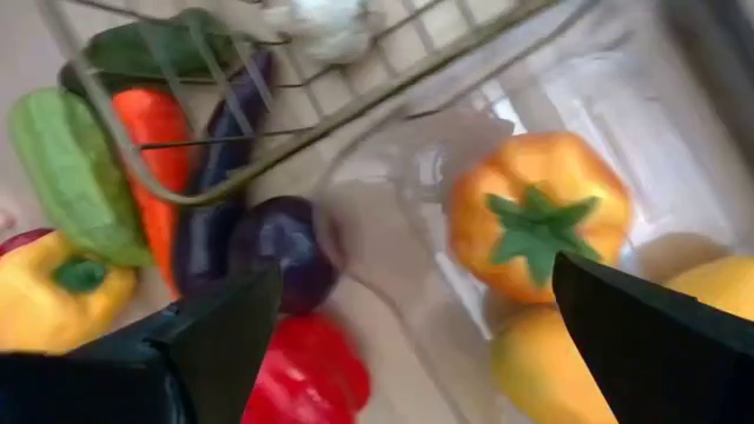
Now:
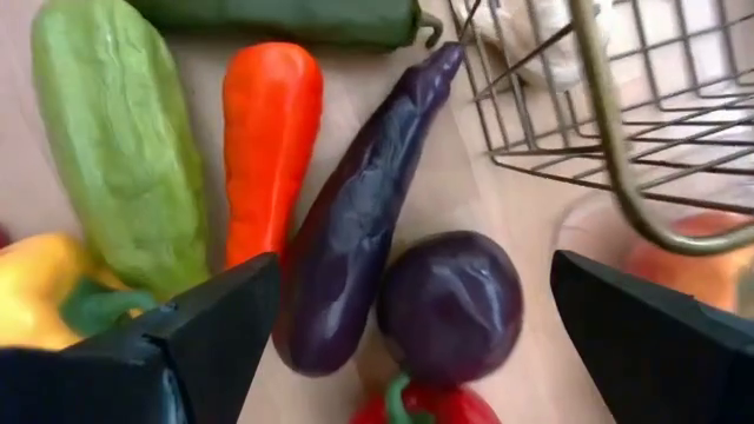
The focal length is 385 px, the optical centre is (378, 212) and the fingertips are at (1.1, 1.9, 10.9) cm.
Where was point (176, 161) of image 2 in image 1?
[91, 182]
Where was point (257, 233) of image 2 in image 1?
[154, 217]
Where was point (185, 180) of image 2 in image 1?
[100, 192]
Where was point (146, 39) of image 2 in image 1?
[61, 110]
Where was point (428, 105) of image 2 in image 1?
[243, 107]
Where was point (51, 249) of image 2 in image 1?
[45, 242]
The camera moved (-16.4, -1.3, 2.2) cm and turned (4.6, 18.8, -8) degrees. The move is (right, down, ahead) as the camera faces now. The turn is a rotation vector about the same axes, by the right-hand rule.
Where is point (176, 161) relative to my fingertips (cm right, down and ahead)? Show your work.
Match in image 1: (91, 182)
Lens distortion: small
Without the rotation = (91, 182) rotated by (-4.6, -18.8, 8) degrees = (-168, 141)
Disparity in x = -168 − 176 = -344 px
Pixels from centre = -168 − 378 = -546 px
Depth = (focal length × move right − pixels from centre × move ahead) / disparity = (385 × (-16.4) − (-546) × 2.2) / (-344) = (-6314 − (-1201.2)) / (-344) = -5112.8 / (-344) = 14.9 cm
Right of the camera = (x − centre x) × depth / focal length = (176 − 378) × 14.9 / 385 = -7.8 cm
Down from the camera = (y − centre y) × depth / focal length = (161 − 212) × 14.9 / 385 = -2.0 cm
Offset = (right, down, depth) − fingertips = (-7.8, -2.0, 14.9) − (1.1, 1.9, 10.9) = (-8.9, -3.9, 4.0) cm
Would closing now pinch that exact spot? no
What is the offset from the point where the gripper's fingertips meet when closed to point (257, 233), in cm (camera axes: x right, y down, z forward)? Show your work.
Match in image 1: (154, 217)
Lens distortion: small
Without the rotation = (154, 217) rotated by (-4.6, -18.8, 8) degrees = (-65, 203)
Disparity in x = -65 − 257 = -322 px
Pixels from centre = -65 − 378 = -443 px
Depth = (focal length × move right − pixels from centre × move ahead) / disparity = (385 × (-16.4) − (-443) × 2.2) / (-322) = (-6314 − (-974.6)) / (-322) = -5339.4 / (-322) = 16.6 cm
Right of the camera = (x − centre x) × depth / focal length = (257 − 378) × 16.6 / 385 = -5.2 cm
Down from the camera = (y − centre y) × depth / focal length = (233 − 212) × 16.6 / 385 = 0.9 cm
Offset = (right, down, depth) − fingertips = (-5.2, 0.9, 16.6) − (1.1, 1.9, 10.9) = (-6.3, -1.0, 5.7) cm
Would closing now pinch that exact spot? no
